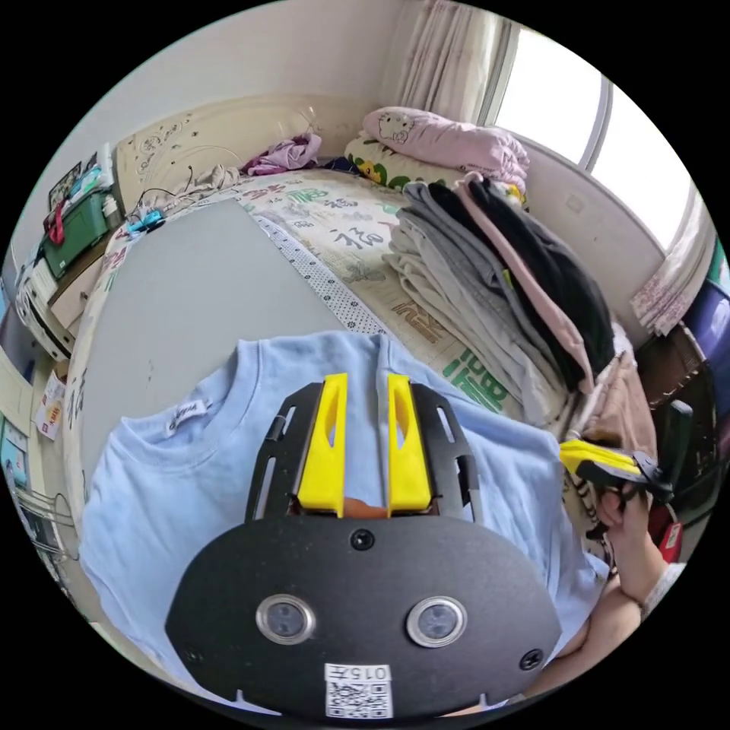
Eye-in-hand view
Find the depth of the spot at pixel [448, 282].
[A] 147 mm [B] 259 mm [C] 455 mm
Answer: [B]
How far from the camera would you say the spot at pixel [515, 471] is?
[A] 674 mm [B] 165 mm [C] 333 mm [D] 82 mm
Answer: [B]
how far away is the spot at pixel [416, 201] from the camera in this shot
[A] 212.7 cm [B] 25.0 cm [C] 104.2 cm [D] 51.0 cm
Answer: [B]
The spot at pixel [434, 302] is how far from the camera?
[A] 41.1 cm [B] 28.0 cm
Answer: [B]
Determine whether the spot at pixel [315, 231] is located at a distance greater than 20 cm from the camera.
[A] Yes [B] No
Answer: [A]
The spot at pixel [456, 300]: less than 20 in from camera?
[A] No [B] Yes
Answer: [B]
